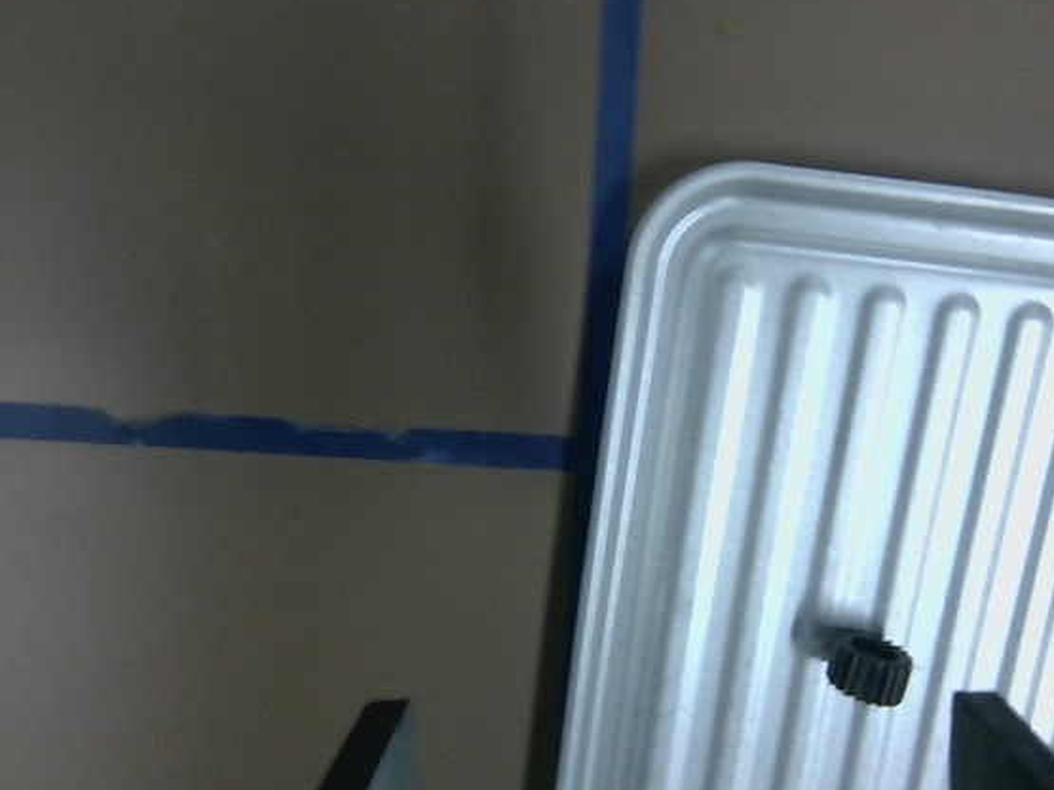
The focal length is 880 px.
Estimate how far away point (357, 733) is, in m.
0.132
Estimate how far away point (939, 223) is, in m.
0.228
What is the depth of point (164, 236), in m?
0.227
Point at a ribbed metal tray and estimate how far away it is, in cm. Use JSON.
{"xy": [904, 403], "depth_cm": 23.8}
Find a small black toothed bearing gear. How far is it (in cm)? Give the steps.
Location: (866, 665)
Endpoints: (830, 656), (907, 682)
Apparent size = √((907 - 830)² + (682 - 656)²) = 81 px
Actual size ≈ 2.0 cm
Depth = focal length · actual size / apparent size = 880 · 2.0 / 81 = 21.7 cm
